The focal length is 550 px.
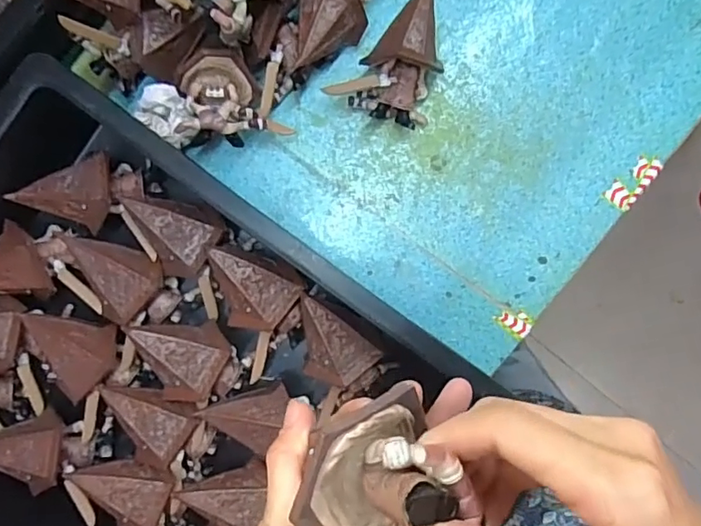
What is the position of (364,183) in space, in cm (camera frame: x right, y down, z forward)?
(1.2, -6.7, 46.4)

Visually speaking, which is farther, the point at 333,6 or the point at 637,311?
the point at 637,311

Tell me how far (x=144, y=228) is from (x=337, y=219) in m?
0.152

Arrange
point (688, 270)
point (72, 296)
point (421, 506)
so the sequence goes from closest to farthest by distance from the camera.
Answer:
point (421, 506) → point (72, 296) → point (688, 270)

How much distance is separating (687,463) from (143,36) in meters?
1.342

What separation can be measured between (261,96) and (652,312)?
1.101 metres

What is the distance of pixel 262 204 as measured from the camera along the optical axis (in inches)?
18.37

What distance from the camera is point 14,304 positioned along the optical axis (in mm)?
429

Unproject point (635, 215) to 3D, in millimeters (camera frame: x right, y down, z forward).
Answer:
(625, -105, 1187)

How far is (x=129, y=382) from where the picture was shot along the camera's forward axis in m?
0.448

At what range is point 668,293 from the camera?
3.897ft

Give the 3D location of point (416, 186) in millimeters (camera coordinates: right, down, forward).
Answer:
(56, -65, 463)

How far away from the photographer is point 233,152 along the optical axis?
1.524 ft

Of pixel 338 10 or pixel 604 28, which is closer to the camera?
pixel 338 10

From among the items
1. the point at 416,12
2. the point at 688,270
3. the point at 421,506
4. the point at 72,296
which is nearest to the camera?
the point at 421,506

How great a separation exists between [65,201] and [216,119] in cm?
12.9

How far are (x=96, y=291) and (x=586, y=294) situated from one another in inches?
43.87

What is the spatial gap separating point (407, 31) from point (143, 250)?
0.849ft

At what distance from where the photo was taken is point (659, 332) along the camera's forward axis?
47.48 inches

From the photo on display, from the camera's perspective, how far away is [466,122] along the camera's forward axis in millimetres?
459

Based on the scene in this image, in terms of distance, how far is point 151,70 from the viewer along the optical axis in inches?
16.28

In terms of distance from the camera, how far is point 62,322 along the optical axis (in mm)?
422

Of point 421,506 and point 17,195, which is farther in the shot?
point 17,195
